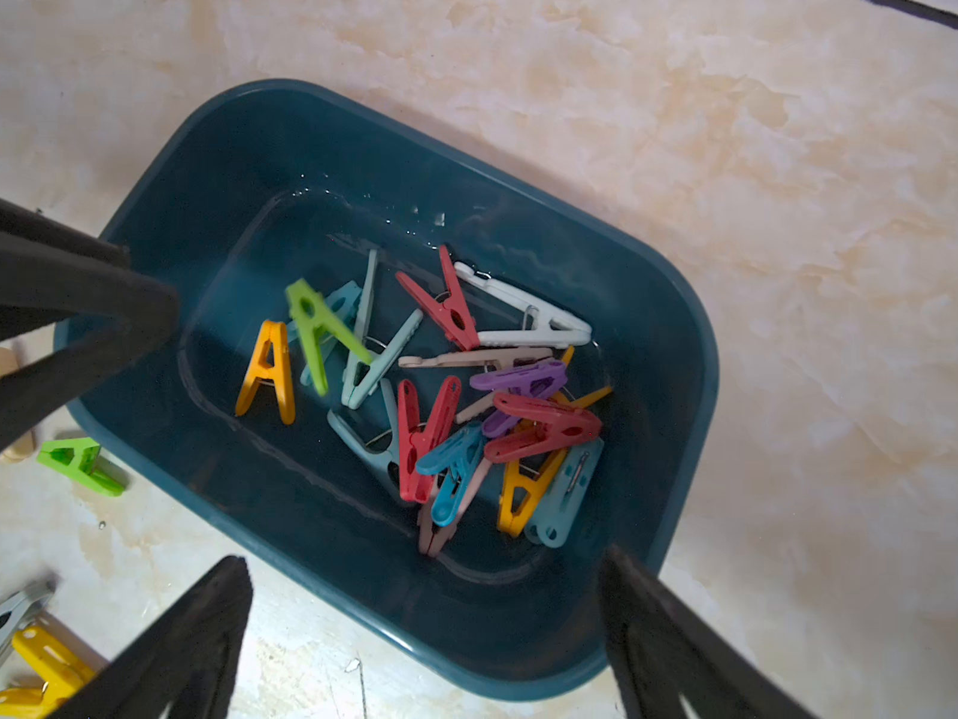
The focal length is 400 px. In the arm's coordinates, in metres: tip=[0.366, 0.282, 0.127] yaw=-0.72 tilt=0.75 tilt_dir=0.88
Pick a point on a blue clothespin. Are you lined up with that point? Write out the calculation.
Blue clothespin: pixel (456, 455)
Going straight down, the gripper lands at: (434, 528)
Error right in the image ≈ 0.011 m
Error up in the image ≈ 0.030 m
Image right, in the arm's axes = (cos(yaw), sin(yaw)) = (cos(-0.72), sin(-0.72)) = (0.752, -0.659)
Image up, in the arm's axes = (-sin(yaw), cos(yaw)) = (0.659, 0.752)
Move = error right · image right + error up · image up = 0.011 · (0.752, -0.659) + 0.030 · (0.659, 0.752) = (0.028, 0.015) m
New position = tip + move = (0.366, 0.282) + (0.028, 0.015) = (0.394, 0.297) m
Distance to move = √(0.028² + 0.015²) = 0.032 m
Lined up (within 0.02 m)? 0.032 ≥ 0.02, so no
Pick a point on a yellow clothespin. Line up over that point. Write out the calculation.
Yellow clothespin: pixel (272, 346)
Going straight down, the gripper lands at: (434, 528)
Error right in the image ≈ -0.083 m
Error up in the image ≈ 0.081 m
Image right, in the arm's axes = (cos(yaw), sin(yaw)) = (cos(-0.72), sin(-0.72)) = (0.752, -0.659)
Image up, in the arm's axes = (-sin(yaw), cos(yaw)) = (0.659, 0.752)
Move = error right · image right + error up · image up = -0.083 · (0.752, -0.659) + 0.081 · (0.659, 0.752) = (-0.009, 0.116) m
New position = tip + move = (0.366, 0.282) + (-0.009, 0.116) = (0.357, 0.398) m
Distance to move = √((-0.009)² + 0.116²) = 0.116 m
Already lined up (within 0.02 m)? 0.116 ≥ 0.02, so no
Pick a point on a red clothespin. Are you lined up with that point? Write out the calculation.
Red clothespin: pixel (452, 313)
Going straight down, the gripper lands at: (434, 528)
Error right in the image ≈ 0.009 m
Error up in the image ≈ 0.100 m
Image right, in the arm's axes = (cos(yaw), sin(yaw)) = (cos(-0.72), sin(-0.72)) = (0.752, -0.659)
Image up, in the arm's axes = (-sin(yaw), cos(yaw)) = (0.659, 0.752)
Move = error right · image right + error up · image up = 0.009 · (0.752, -0.659) + 0.100 · (0.659, 0.752) = (0.073, 0.069) m
New position = tip + move = (0.366, 0.282) + (0.073, 0.069) = (0.439, 0.351) m
Distance to move = √(0.073² + 0.069²) = 0.100 m
Lined up (within 0.02 m)? 0.100 ≥ 0.02, so no
